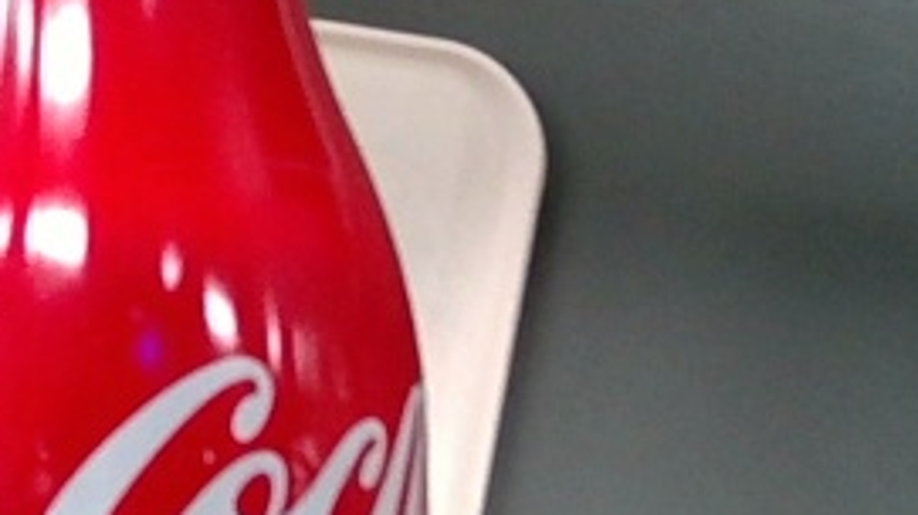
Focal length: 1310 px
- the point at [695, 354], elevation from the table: 0 centimetres
